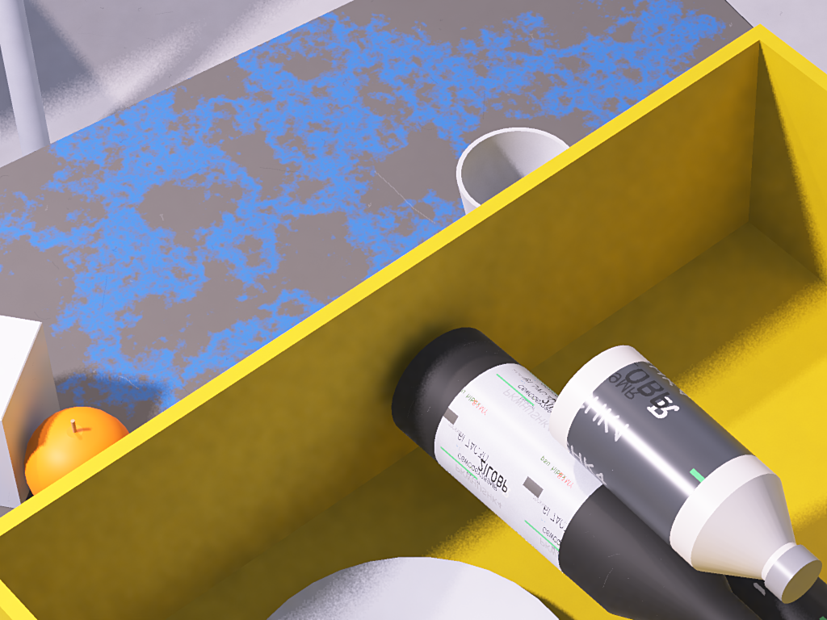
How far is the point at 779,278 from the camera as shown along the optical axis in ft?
6.60

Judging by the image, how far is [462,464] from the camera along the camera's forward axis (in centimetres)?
182.3

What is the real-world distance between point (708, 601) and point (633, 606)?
0.04 meters

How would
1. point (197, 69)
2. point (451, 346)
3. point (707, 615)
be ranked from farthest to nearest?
point (197, 69) > point (451, 346) > point (707, 615)

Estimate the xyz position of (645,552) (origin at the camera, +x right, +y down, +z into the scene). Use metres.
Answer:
(0.129, 0.134, 1.742)

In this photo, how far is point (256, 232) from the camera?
2.06m

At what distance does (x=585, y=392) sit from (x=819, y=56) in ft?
4.69

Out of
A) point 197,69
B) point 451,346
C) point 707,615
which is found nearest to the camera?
point 707,615

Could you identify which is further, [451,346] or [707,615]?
[451,346]

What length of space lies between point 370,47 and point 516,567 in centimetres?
45.2

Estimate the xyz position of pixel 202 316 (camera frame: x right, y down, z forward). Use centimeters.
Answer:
(-13.5, 0.4, 201.6)

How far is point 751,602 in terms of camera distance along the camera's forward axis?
1.78m

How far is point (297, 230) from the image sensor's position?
2060 millimetres

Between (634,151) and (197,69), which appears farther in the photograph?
(197,69)

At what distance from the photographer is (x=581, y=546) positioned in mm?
1761

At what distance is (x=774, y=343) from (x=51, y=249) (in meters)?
0.47

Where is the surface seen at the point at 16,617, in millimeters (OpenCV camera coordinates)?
(-210, 163, 1665)

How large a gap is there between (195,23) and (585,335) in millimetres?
1253

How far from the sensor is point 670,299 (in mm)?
2005

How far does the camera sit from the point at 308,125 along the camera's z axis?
6.955 feet

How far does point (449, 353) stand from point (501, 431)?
66 mm

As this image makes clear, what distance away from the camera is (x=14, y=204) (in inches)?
82.07
